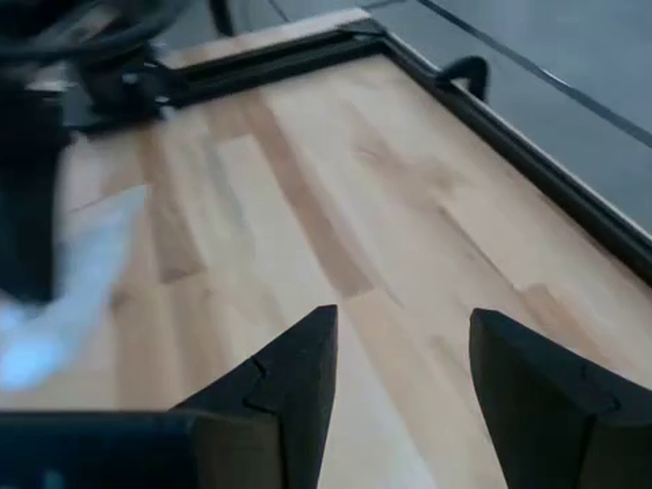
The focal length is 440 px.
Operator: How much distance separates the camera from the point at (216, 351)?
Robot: 0.341 m.
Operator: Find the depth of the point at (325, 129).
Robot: 0.523 m.
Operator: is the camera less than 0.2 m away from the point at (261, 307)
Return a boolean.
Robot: False
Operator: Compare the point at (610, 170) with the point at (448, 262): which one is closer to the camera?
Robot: The point at (448, 262).
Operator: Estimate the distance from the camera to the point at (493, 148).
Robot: 0.467 m.
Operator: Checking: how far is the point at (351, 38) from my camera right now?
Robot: 0.648 m.
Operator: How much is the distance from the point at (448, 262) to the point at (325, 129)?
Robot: 0.239 m.
